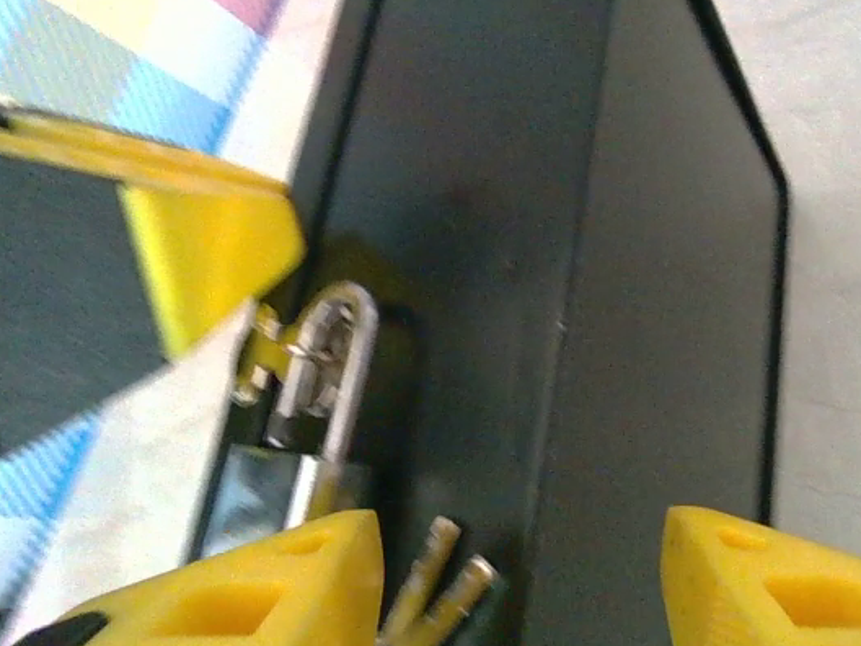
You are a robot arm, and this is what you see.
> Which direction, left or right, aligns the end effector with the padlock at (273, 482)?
The padlock at (273, 482) lies to the gripper's left.
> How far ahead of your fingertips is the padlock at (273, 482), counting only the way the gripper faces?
The along-axis distance from the fingertips to the padlock at (273, 482) works out to 21 millimetres.
